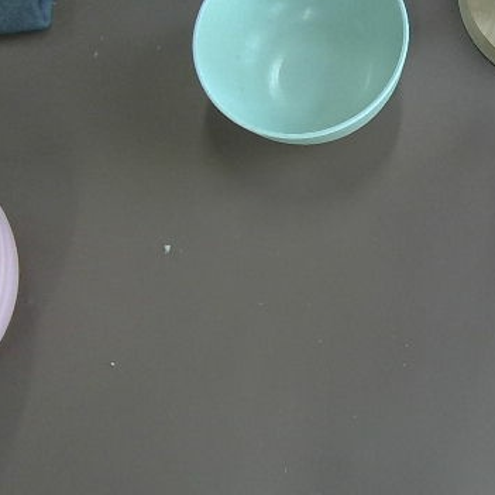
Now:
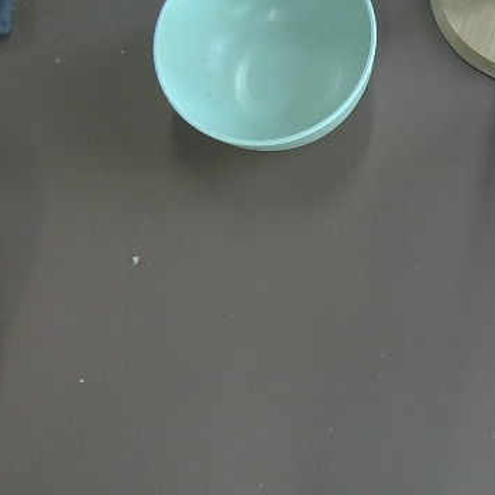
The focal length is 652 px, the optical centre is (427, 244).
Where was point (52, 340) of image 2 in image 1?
[85, 324]
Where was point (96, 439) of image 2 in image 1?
[126, 421]
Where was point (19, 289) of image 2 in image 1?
[54, 274]
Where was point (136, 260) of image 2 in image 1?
[167, 248]
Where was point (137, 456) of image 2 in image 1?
[165, 438]
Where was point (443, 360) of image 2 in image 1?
[465, 352]
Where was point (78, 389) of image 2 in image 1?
[109, 373]
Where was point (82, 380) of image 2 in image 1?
[113, 363]
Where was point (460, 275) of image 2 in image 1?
[483, 270]
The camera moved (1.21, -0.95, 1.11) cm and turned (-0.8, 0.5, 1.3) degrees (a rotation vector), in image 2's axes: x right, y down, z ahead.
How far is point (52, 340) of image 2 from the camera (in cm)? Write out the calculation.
In image 1: (85, 324)
Lens distortion: small
With the camera's turn undone = (85, 324) rotated by (0.8, -0.5, -1.3) degrees = (80, 323)
Shift in x = 80 - 52 = 28 px
Pixels from centre = 80 - 427 = -347 px
Depth = (focal length * move right - pixels from centre * move ahead) / shift = (652 * 1.21 - (-347) * 1.11) / 28 = (788.92 - (-385.17)) / 28 = 1174.09 / 28 = 41.9 cm
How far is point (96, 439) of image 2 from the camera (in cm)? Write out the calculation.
In image 1: (126, 421)
Lens distortion: small
With the camera's turn undone = (126, 421) rotated by (0.8, -0.5, -1.3) degrees = (124, 419)
Shift in x = 124 - 96 = 28 px
Pixels from centre = 124 - 427 = -303 px
Depth = (focal length * move right - pixels from centre * move ahead) / shift = (652 * 1.21 - (-303) * 1.11) / 28 = (788.92 - (-336.33)) / 28 = 1125.25 / 28 = 40.2 cm
